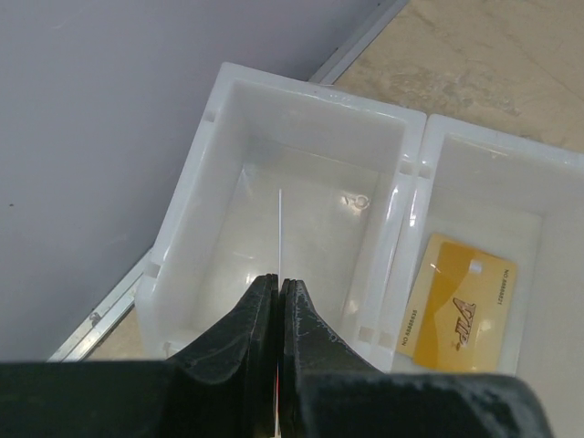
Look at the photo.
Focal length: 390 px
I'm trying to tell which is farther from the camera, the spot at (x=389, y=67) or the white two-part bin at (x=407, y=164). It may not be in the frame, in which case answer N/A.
the spot at (x=389, y=67)
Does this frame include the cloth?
no
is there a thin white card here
yes
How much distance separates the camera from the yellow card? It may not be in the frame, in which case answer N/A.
approx. 27 centimeters
